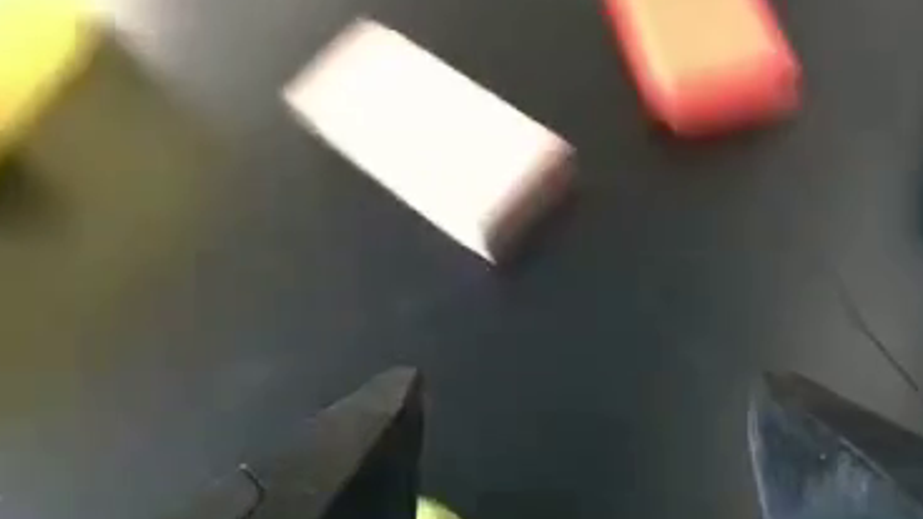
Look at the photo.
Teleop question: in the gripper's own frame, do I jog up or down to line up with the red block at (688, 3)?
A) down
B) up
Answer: B
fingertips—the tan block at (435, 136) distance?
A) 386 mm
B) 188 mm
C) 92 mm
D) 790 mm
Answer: C
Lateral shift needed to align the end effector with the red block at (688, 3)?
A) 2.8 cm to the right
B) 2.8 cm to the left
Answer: A
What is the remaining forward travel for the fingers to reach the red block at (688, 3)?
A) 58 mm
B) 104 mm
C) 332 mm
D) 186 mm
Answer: B
